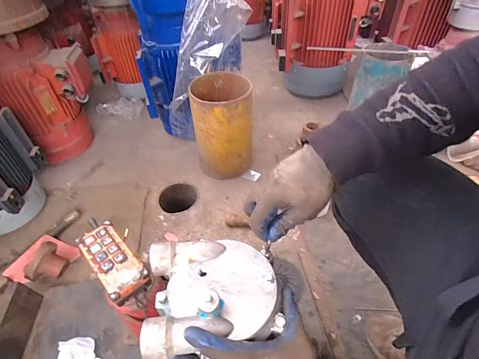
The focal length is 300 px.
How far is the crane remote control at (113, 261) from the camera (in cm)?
57.0
